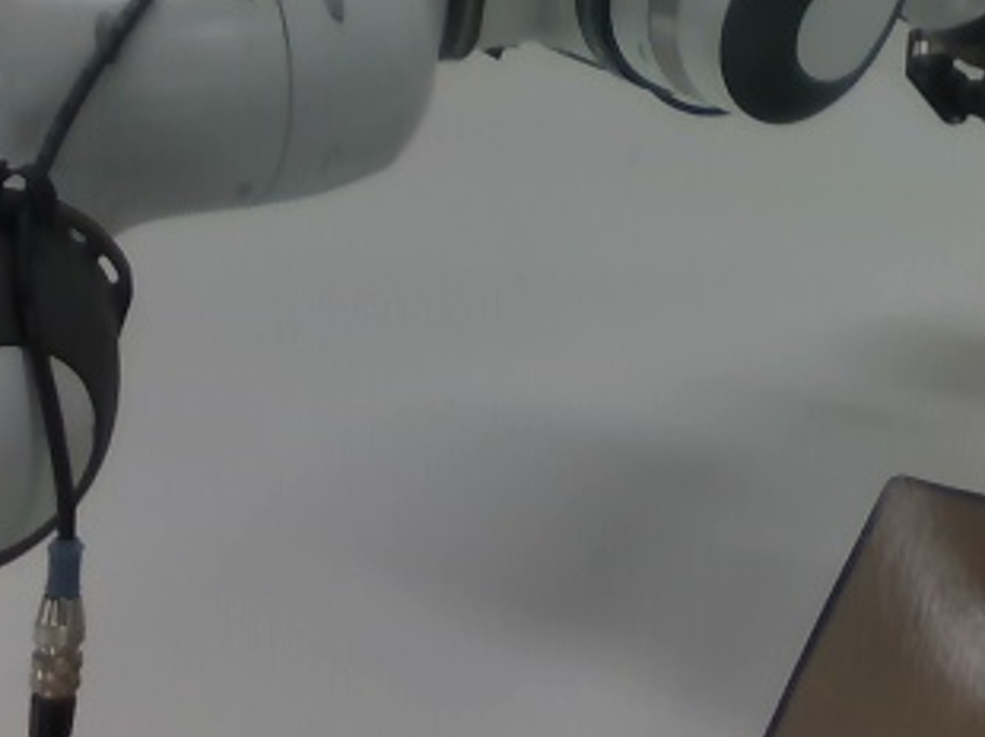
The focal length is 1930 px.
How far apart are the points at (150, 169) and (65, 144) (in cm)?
3.2
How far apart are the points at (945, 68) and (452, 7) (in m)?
0.30
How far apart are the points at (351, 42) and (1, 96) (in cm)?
11.8
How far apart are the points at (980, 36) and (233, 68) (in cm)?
41.3
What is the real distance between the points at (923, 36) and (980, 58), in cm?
7.1
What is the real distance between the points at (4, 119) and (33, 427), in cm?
10.1
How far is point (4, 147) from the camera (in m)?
0.61
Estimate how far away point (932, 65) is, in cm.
99.8
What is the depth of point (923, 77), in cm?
99.9
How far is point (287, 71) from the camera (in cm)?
65.2
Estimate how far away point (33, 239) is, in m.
0.59
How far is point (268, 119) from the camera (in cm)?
65.0
